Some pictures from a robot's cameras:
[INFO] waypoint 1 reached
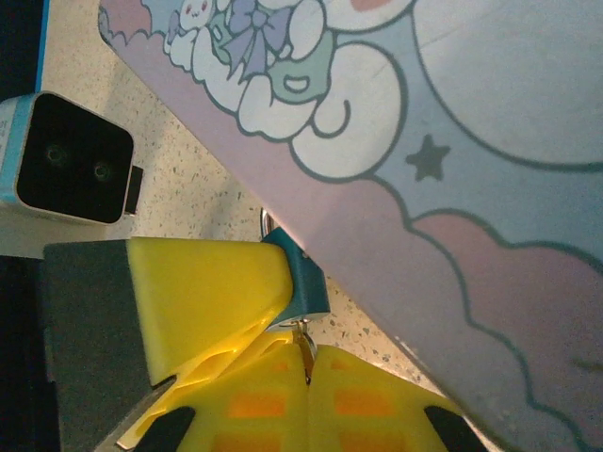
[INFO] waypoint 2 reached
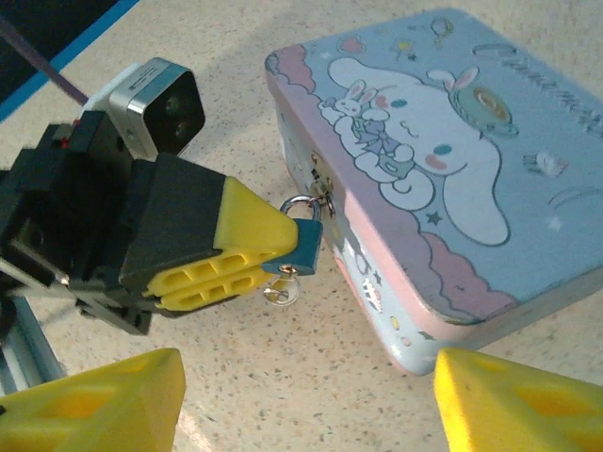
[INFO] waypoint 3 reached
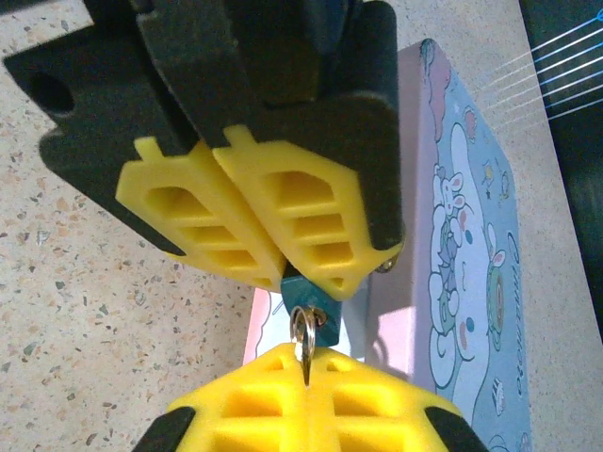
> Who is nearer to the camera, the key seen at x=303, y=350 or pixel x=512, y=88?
the key seen at x=303, y=350
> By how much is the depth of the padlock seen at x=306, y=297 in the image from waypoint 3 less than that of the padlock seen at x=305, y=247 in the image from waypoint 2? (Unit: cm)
7.2 centimeters
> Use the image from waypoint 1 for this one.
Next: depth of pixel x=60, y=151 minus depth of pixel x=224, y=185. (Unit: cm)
roughly -7.6 centimeters
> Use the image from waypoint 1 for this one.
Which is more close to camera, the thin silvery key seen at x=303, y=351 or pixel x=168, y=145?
the thin silvery key seen at x=303, y=351
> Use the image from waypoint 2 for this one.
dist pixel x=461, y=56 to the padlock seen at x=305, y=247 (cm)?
roughly 13.0 centimeters
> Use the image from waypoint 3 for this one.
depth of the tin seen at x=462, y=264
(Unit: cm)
roughly 14.2 centimeters
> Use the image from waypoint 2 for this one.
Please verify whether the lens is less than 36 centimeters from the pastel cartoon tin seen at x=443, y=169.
yes
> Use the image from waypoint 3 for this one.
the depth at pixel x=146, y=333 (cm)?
roughly 15.0 centimeters
